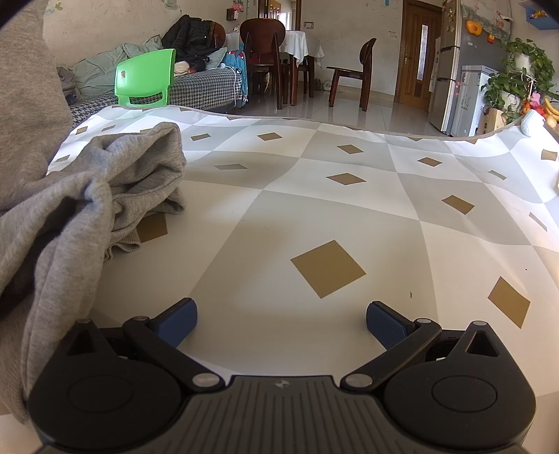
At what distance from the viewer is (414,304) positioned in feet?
0.531

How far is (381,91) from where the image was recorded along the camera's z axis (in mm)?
3682

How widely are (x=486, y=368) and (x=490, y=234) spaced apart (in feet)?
0.920

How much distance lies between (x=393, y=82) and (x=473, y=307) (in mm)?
4720

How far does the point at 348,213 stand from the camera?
0.249m

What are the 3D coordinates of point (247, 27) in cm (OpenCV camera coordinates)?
(-27.0, -175.9, 157.0)

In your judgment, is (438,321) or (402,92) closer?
(438,321)

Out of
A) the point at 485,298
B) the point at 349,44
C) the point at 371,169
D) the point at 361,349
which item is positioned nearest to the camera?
the point at 361,349

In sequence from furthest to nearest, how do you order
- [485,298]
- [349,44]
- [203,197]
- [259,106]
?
1. [349,44]
2. [259,106]
3. [203,197]
4. [485,298]

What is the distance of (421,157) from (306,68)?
106.37 inches

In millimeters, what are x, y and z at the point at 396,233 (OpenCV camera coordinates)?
(108, -9, 227)

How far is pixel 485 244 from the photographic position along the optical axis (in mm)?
222

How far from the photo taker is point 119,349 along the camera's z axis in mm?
72

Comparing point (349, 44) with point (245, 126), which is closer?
point (245, 126)

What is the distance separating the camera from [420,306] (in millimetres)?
160

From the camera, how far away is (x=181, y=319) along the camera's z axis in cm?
11.4

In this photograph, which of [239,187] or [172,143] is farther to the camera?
[239,187]

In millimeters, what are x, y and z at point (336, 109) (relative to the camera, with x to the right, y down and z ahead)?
(557, -1323, 2310)

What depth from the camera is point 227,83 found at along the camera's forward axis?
153.2cm

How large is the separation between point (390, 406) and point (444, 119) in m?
2.763

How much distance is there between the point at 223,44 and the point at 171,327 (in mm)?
2555

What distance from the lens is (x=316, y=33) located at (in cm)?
327.7

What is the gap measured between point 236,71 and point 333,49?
2.901m
